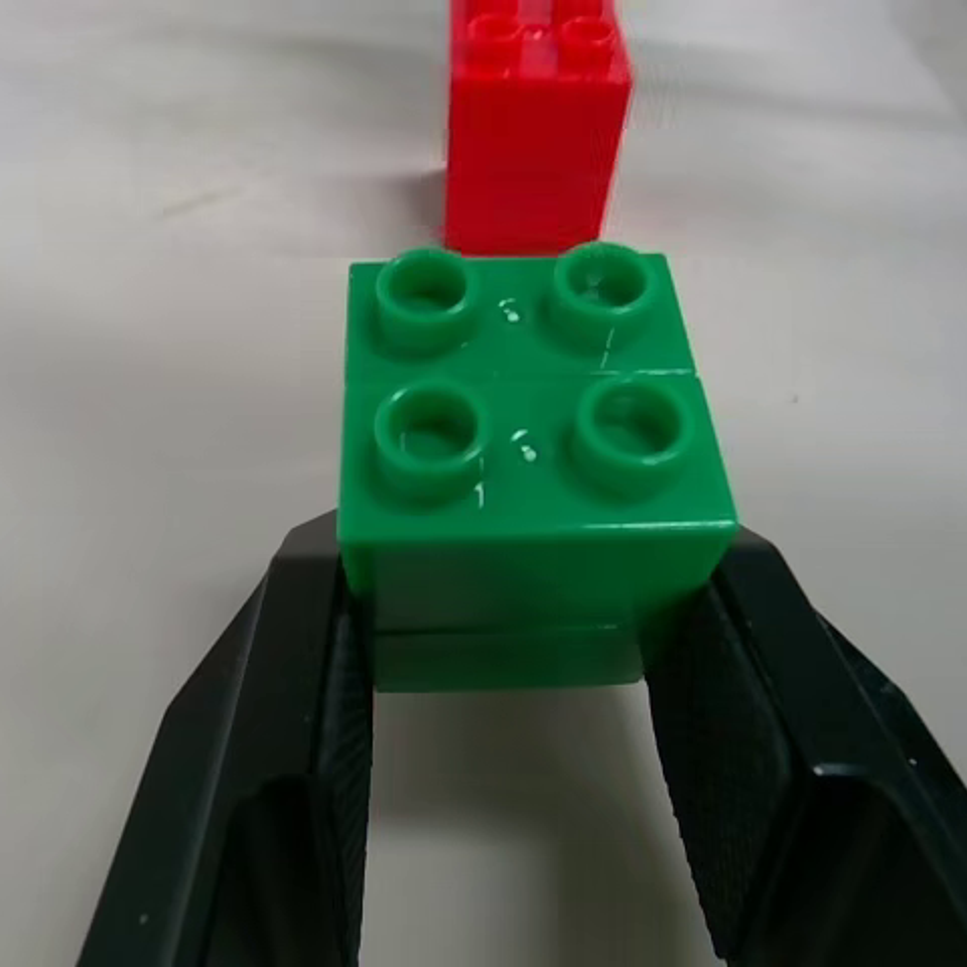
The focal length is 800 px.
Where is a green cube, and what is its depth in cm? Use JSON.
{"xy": [534, 488], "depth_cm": 6.9}
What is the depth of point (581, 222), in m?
0.143
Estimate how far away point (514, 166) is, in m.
0.135
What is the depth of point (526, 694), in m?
0.092
